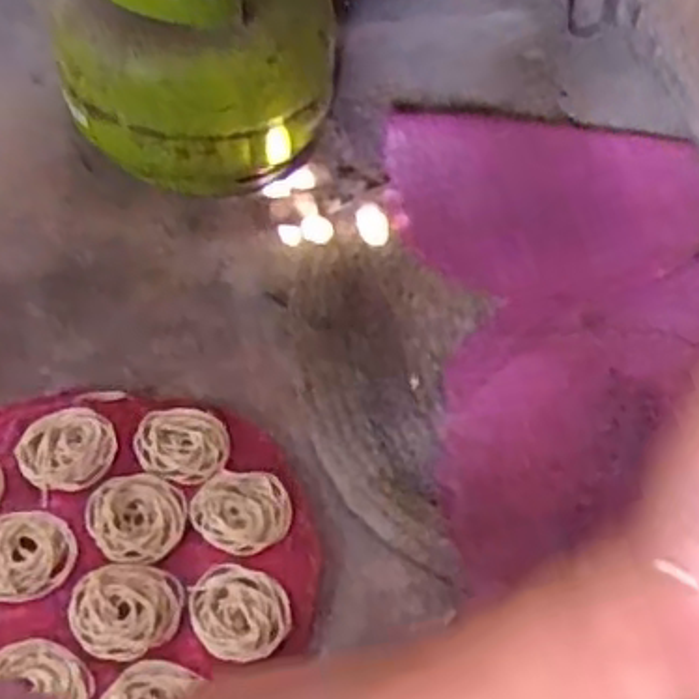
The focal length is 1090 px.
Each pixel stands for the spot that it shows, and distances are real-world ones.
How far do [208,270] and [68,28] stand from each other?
25.7cm

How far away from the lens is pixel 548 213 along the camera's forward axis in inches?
44.30

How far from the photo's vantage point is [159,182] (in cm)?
109.7

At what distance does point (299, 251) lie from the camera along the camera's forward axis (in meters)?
1.090

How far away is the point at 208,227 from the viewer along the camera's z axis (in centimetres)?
109.9

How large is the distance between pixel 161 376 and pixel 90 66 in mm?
301

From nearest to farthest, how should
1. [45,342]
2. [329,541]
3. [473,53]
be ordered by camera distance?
[329,541]
[45,342]
[473,53]

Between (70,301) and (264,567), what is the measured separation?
0.317 m

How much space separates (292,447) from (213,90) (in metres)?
0.350

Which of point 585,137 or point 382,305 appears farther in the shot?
point 585,137

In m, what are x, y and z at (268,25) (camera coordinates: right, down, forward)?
(-0.081, -0.322, 1.072)

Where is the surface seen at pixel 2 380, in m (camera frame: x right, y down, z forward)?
(-0.292, 0.025, 0.942)

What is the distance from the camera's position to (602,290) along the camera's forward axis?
1076 mm

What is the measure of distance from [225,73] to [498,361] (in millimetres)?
363

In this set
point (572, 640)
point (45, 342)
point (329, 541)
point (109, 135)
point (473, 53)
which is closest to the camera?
point (572, 640)

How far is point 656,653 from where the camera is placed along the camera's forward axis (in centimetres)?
25.3

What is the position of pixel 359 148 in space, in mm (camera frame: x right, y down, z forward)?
(12, -232, 1250)

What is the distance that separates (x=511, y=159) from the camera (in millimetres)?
1158

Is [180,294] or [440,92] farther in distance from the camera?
[440,92]

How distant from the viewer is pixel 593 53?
1.328 meters

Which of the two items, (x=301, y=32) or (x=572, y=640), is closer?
(x=572, y=640)

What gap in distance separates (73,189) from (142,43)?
179 millimetres

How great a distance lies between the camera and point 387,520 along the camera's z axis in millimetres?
859
